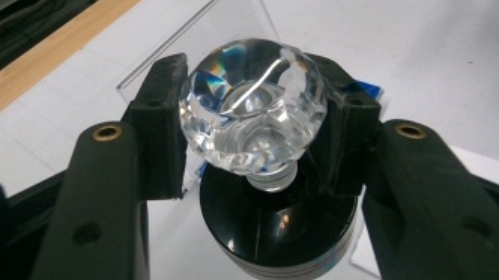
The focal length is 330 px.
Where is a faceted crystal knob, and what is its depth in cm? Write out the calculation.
Location: (253, 103)
Edges: (192, 75), (314, 136)
Apparent span = sqrt((314 - 192)**2 + (136 - 75)**2) = 136 px
Physical span ~ 3.9 cm
Distance = focal length * physical span / apparent span = 330 * 3.9 / 136 = 9.5 cm
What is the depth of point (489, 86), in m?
0.257
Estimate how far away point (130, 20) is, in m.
0.399
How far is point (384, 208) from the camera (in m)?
0.076
